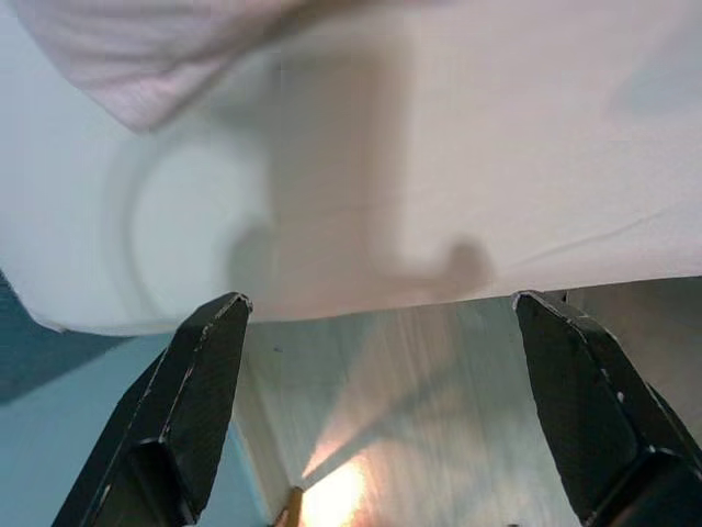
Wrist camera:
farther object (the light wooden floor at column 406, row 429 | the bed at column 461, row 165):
light wooden floor
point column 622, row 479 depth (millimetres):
69
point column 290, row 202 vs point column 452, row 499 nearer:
point column 290, row 202
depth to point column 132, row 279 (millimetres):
252
